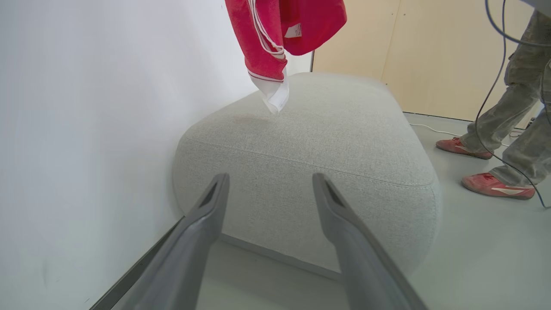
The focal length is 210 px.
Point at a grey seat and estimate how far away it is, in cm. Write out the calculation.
Position in the image: (323, 142)
Endpoints: (192, 125), (441, 208)
Size in pixels = sqrt((441 - 192)^2 + (208 - 125)^2) = 262 px
Physical size: about 51.7 cm
Depth = focal length * physical size / size in pixels = 210 * 51.7 / 262 = 41.4 cm
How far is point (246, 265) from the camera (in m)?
0.56
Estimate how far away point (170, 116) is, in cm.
50.0
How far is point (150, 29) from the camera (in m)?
0.40
